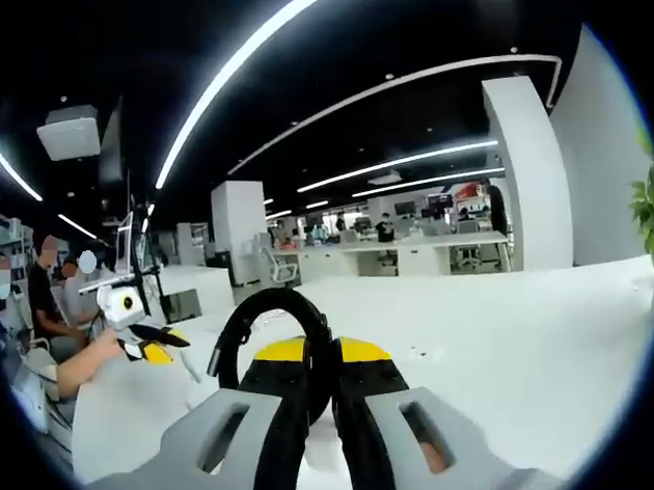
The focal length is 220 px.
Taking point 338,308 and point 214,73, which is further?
point 214,73

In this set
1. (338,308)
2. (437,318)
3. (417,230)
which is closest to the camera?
(437,318)

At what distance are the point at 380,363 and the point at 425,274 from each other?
2.199 m

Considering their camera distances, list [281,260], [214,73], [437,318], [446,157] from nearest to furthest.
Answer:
[437,318] → [214,73] → [281,260] → [446,157]

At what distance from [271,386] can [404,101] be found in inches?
128.00

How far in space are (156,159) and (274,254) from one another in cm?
272.2

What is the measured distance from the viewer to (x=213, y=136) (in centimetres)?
272.4

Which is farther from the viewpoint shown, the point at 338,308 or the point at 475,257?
the point at 475,257

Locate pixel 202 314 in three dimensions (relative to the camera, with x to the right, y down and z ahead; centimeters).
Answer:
(-118.6, 66.7, 178.1)

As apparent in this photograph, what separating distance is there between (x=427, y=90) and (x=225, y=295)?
342.0cm

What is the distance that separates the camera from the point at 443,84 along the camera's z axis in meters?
1.889

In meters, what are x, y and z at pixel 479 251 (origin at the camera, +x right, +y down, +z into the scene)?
(2.641, 0.126, 3.132)

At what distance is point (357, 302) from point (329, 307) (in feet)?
0.300

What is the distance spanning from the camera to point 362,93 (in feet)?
7.098

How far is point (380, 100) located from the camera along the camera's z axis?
7.840 ft

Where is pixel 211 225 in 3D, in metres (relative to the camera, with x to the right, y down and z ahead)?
(-2.753, -0.452, 4.679)

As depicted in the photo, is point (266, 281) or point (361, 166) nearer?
point (266, 281)

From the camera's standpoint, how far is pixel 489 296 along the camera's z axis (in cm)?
48.6

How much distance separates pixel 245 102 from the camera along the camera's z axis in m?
2.136

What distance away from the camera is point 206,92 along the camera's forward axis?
151.0 centimetres

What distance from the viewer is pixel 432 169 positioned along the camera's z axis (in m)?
4.503

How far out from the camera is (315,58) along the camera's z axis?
1587 mm

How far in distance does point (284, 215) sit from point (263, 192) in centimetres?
74.9
